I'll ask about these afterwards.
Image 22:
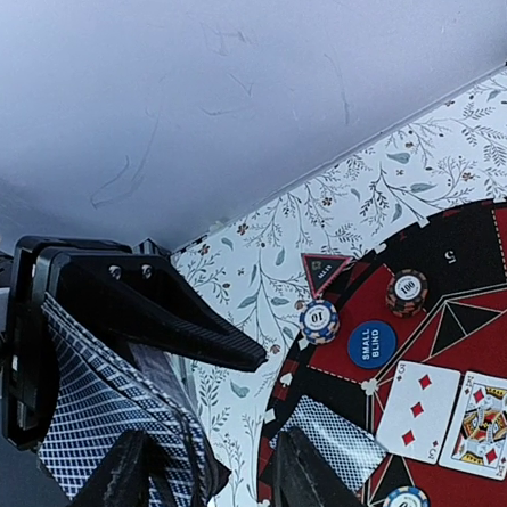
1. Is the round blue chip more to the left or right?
Right.
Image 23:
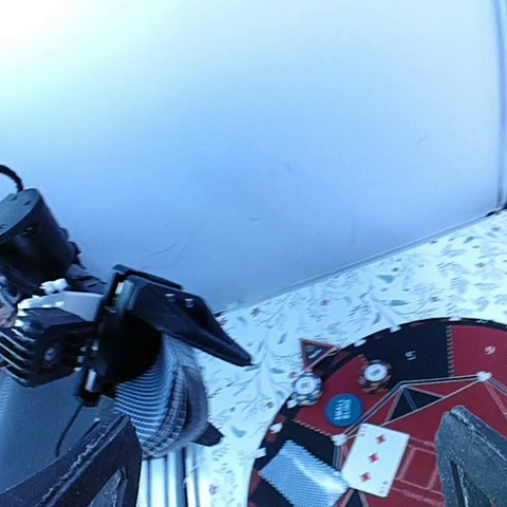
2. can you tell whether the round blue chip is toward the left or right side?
Right.
